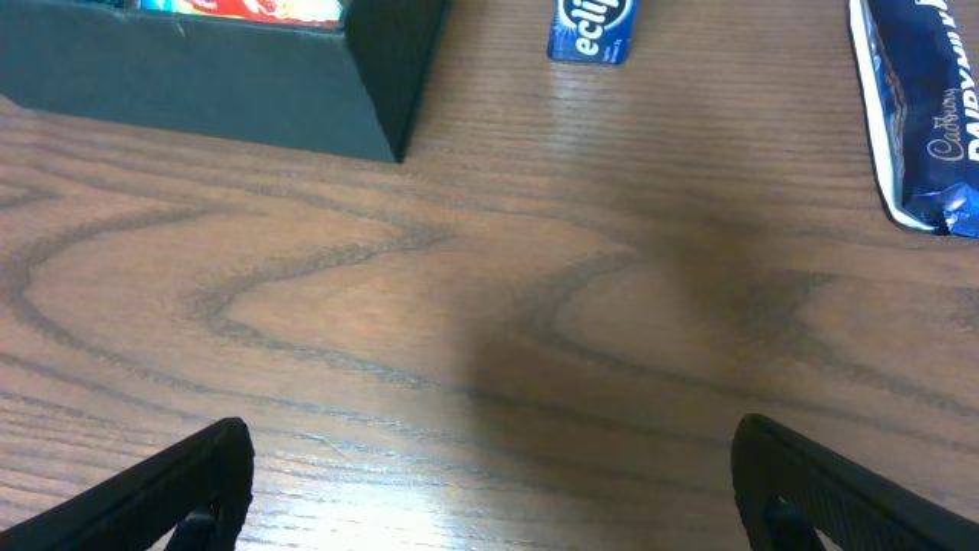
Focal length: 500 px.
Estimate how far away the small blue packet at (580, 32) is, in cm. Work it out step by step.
True size: about 3.7 cm
Edges: (551, 32), (632, 32)
Size in the image = 632 - 551 = 81 px
Depth = focal length * true size / size in the image = 500 * 3.7 / 81 = 22.8 cm
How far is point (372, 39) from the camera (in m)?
0.181
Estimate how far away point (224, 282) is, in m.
0.215
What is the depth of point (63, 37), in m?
0.193
